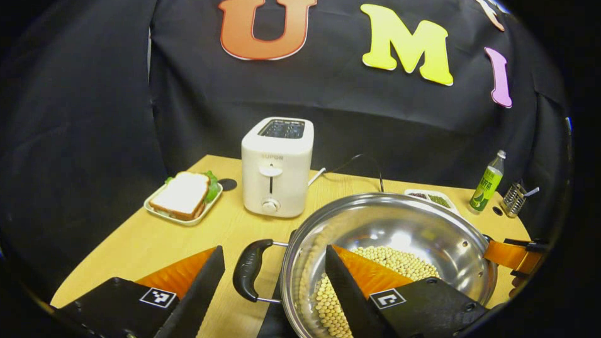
> How far from the steel pot seen at <384, 219> is the sandwich seen at <185, 197>? Roughly is fine. Write numbers in words.
Thirty-five centimetres.
> How far from the camera would you say the steel pot seen at <384, 219> is? Roughly is fine. Write numbers in words.
Twenty-eight centimetres.
> How much distance separates the camera from the sandwich seen at <185, 197>? Roughly is fine. Write numbers in words.
Thirty-three centimetres.
> Estimate the distance between the camera and the white toaster seen at <275, 165>. Roughly is fine. Write numbers in words.
Thirty-three centimetres.
> What's the depth to pixel <361, 162>? Roughly is fine. Write numbers in words.
Sixty-six centimetres.
> Estimate the distance that separates the white toaster seen at <275, 165> and pixel <287, 76>. Roughly is fine. Write numbers in words.
Thirty-eight centimetres.
> What's the distance from my viewpoint to pixel <287, 76>? Roughly is fine. Write numbers in words.
Fifty-five centimetres.
> Now find how far pixel <361, 162> is from pixel <182, 65>. Roughly is fine. Write numbers in words.
Seventy-three centimetres.
